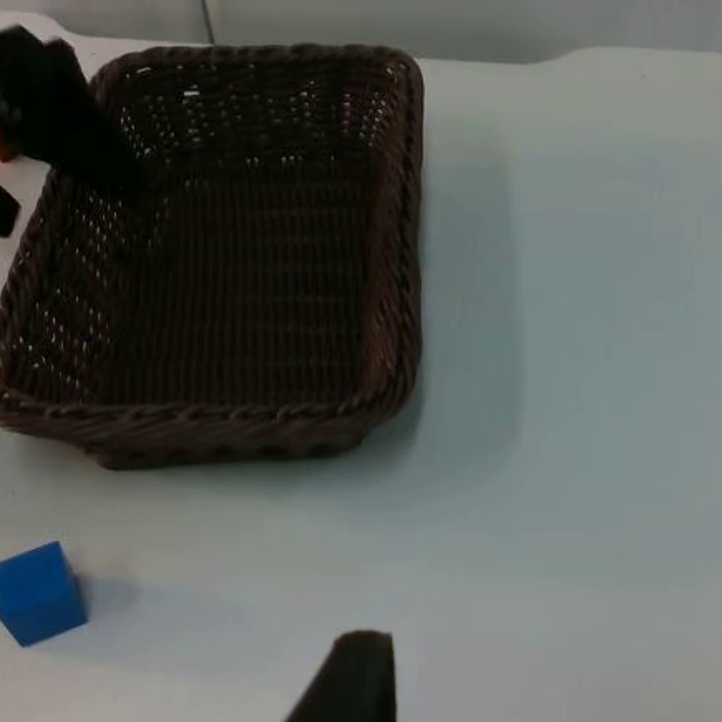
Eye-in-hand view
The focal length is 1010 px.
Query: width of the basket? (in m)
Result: 0.189
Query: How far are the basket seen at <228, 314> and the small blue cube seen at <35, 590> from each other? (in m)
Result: 0.189
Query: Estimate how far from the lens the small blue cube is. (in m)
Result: 0.417
